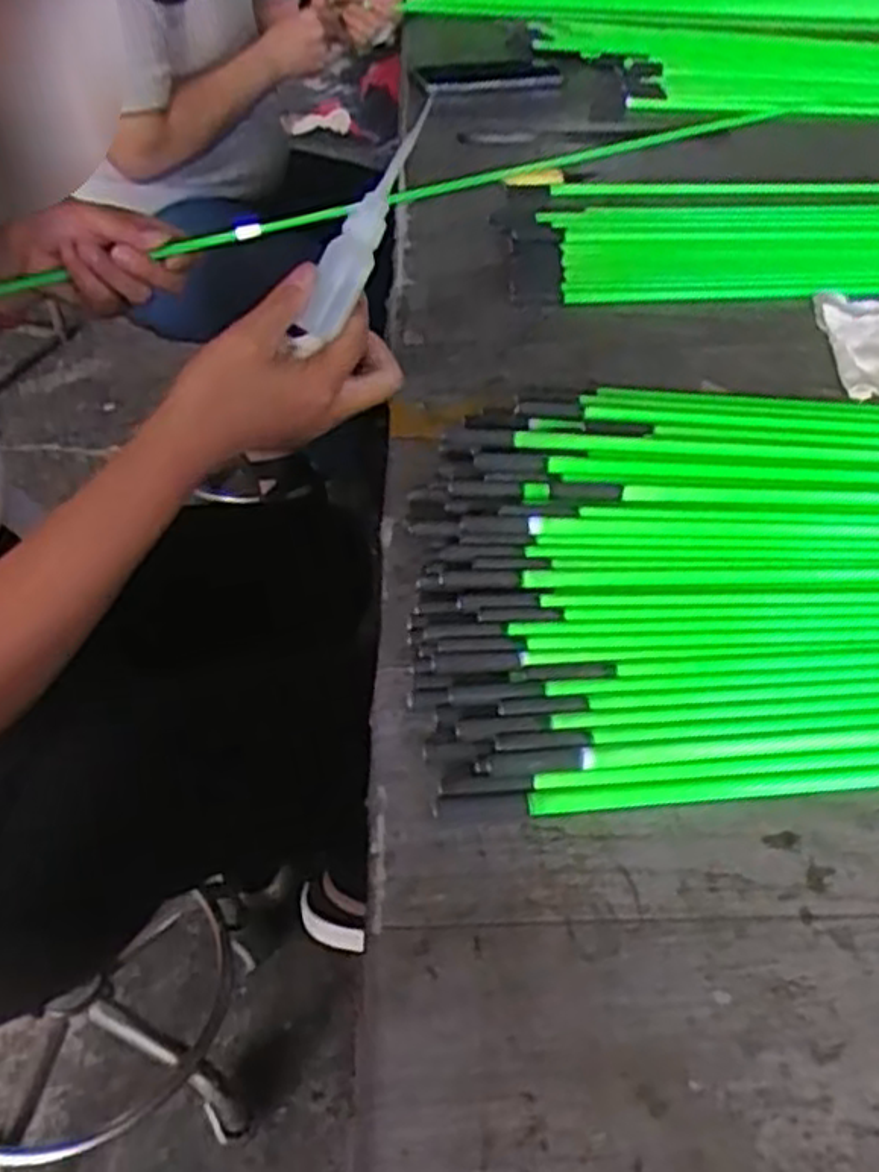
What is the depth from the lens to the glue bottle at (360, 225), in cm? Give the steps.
Edges: (430, 95), (324, 346)
True size across the view ≈ 15.7 cm
Size in pixels = √((430 - 324)² + (346 - 95)²) = 272 px
Focal length ≈ 960 px
Distance = focal length · true size / size in pixels = 960 · 15.7 / 272 = 55.4 cm
